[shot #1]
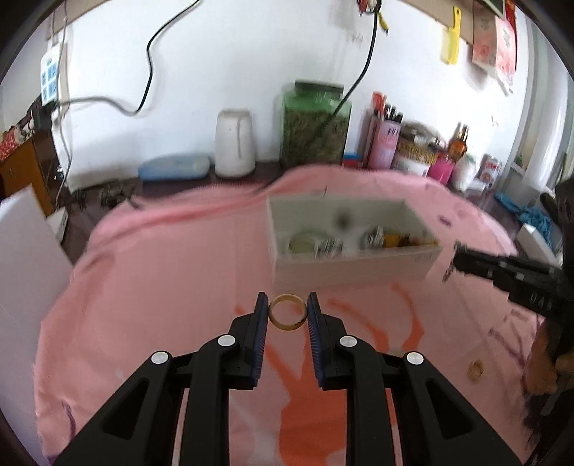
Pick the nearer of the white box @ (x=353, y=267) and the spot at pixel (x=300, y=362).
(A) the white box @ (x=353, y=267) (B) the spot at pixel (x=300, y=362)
(B) the spot at pixel (x=300, y=362)
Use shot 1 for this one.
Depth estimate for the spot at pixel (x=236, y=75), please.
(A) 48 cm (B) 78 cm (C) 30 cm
(C) 30 cm
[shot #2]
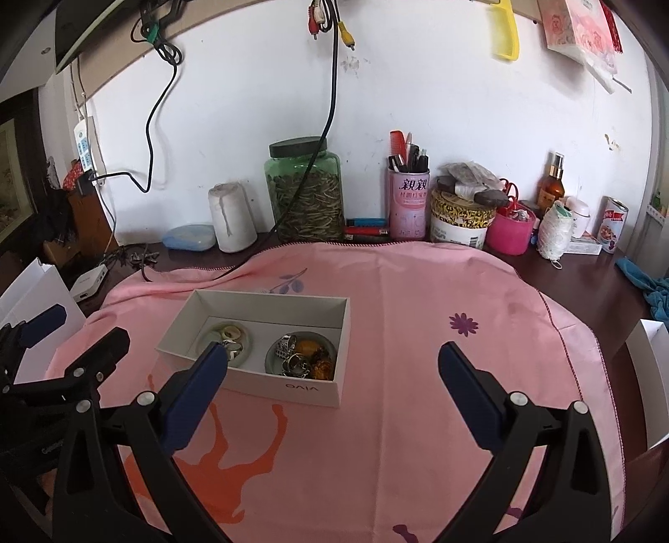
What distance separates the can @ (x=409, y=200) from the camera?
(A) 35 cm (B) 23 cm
(A) 35 cm
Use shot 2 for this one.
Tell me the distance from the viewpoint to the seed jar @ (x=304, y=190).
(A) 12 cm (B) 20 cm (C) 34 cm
(C) 34 cm
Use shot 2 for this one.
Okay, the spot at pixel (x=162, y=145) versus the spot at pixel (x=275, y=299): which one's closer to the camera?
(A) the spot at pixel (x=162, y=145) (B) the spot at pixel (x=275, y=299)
(B) the spot at pixel (x=275, y=299)
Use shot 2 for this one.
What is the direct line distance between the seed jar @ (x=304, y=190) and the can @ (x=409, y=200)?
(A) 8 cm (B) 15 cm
(B) 15 cm
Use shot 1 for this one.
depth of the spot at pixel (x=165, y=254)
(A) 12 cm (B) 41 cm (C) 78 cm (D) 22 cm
(D) 22 cm
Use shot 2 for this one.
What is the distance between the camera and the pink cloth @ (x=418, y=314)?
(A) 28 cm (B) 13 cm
(A) 28 cm
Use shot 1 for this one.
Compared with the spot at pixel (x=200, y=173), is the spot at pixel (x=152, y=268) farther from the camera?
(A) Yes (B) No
(B) No
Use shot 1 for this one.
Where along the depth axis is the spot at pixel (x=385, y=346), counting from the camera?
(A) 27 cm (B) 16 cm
(B) 16 cm
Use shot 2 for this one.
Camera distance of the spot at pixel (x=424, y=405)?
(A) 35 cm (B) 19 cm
(B) 19 cm
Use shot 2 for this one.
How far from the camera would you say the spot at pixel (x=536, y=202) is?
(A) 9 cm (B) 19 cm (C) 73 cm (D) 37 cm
(D) 37 cm
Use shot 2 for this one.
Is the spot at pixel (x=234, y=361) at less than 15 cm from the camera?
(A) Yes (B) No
(B) No
